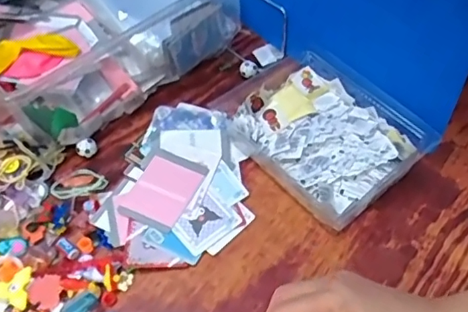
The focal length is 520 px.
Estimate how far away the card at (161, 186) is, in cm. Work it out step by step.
Edges: (181, 158), (141, 223)
Physical size ≈ 8.3 cm
Size in pixels = √((181 − 141)² + (223 − 158)²) = 76 px
Distance = focal length × physical size ÷ size in pixels = 520 × 8.3 ÷ 76 = 56.8 cm
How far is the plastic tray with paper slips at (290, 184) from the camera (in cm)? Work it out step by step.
Edges: (267, 69), (388, 189)
Physical size ≈ 19.9 cm
Size in pixels = √((388 − 267)² + (189 − 69)²) = 170 px
Distance = focal length × physical size ÷ size in pixels = 520 × 19.9 ÷ 170 = 60.9 cm
